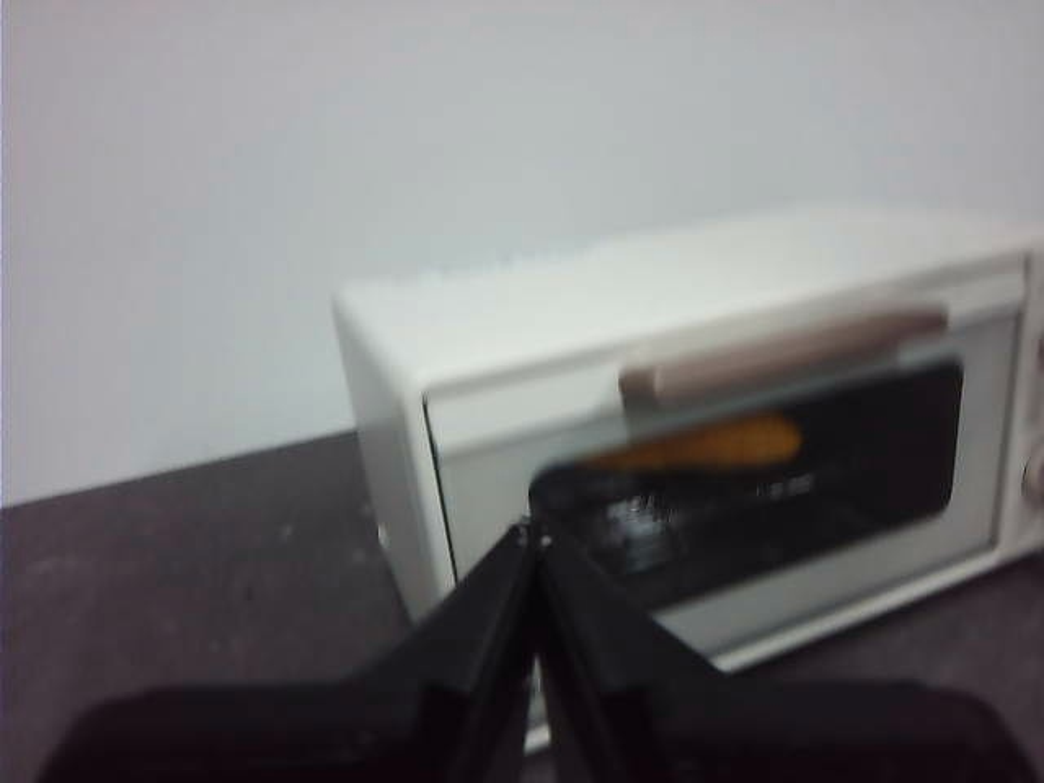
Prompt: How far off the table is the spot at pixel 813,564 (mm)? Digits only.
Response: 65

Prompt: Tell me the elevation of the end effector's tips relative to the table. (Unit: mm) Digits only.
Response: 212

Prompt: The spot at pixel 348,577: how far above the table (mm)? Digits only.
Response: 0

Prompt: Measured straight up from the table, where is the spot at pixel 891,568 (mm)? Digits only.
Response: 47

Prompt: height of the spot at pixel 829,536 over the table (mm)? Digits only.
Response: 78

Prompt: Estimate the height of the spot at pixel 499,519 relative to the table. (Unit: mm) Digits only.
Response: 140

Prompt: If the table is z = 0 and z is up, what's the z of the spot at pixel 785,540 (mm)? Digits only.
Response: 84

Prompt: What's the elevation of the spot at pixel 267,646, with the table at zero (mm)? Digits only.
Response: 0

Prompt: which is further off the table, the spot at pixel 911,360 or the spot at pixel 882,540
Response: spot at pixel 911,360

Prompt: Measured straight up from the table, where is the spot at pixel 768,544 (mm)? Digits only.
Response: 85

